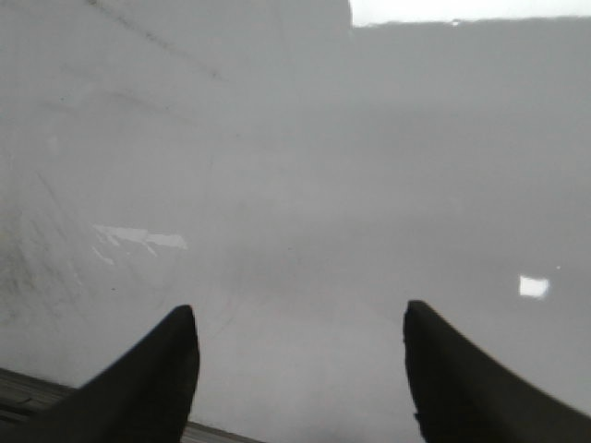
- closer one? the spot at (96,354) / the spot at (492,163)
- the spot at (492,163)
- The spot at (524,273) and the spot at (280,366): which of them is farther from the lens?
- the spot at (280,366)
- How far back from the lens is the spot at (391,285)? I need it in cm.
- 24.0 cm
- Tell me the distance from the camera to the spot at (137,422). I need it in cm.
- 7.4 cm
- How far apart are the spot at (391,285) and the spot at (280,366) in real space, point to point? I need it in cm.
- 7.9 cm
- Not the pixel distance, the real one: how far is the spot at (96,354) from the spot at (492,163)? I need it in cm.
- 26.0 cm
